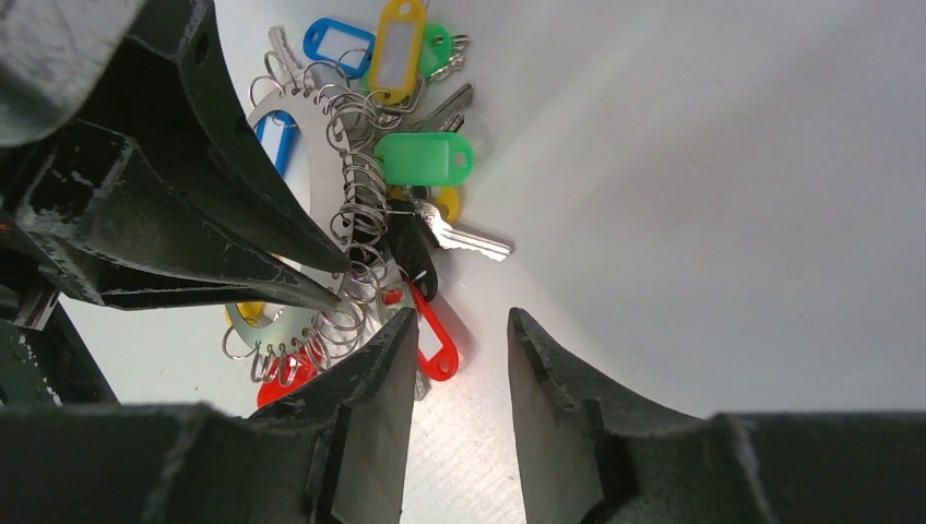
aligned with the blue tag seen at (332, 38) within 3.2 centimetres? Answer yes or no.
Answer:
No.
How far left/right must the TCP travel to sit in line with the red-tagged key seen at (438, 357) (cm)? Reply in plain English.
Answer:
About 1.0 centimetres left.
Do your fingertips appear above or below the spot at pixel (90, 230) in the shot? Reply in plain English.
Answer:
In the shot, the fingertips are below the spot at pixel (90, 230).
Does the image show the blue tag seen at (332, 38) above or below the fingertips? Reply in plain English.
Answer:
The blue tag seen at (332, 38) appears above the fingertips in the image.
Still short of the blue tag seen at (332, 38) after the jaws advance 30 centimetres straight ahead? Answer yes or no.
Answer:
No.
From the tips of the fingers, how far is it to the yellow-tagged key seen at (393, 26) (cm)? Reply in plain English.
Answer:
About 14.2 centimetres.
